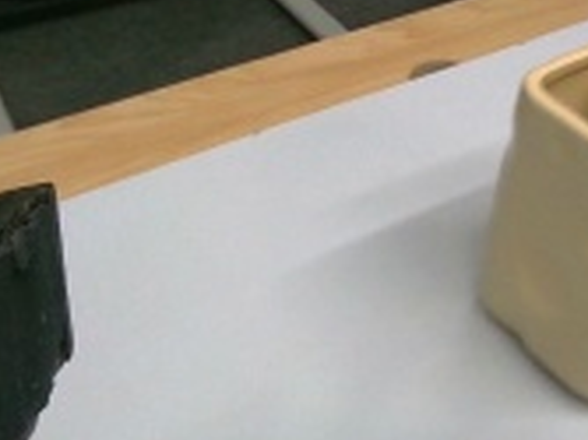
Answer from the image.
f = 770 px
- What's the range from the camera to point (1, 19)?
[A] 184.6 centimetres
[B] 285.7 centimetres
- A
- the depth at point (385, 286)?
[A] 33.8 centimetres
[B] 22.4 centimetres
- A
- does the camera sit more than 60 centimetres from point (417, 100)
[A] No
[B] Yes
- A
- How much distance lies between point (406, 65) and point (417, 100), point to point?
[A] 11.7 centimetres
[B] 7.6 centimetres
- B
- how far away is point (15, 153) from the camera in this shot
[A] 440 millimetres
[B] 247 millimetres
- A
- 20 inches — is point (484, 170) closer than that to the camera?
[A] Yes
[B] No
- A
